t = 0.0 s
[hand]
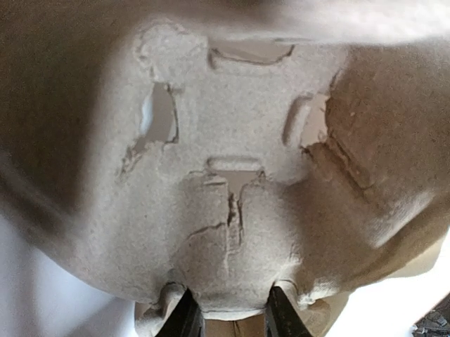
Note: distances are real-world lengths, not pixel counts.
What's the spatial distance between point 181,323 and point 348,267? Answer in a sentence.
It comes to 6.6 centimetres.
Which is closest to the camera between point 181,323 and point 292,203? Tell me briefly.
Point 181,323.
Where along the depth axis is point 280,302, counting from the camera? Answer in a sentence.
I'd say 7.6 centimetres.
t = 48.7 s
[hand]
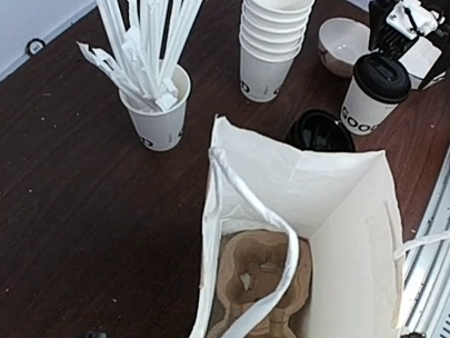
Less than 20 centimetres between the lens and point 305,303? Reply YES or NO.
NO
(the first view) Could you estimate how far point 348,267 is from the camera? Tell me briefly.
Estimated at 8.2 centimetres.
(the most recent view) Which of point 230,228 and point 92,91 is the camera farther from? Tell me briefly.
Farther: point 92,91
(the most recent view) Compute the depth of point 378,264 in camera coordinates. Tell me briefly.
23.9 centimetres.
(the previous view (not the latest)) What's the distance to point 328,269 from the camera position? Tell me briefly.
Roughly 8.2 centimetres.
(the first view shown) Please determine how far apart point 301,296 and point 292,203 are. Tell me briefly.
Just about 3.7 centimetres.
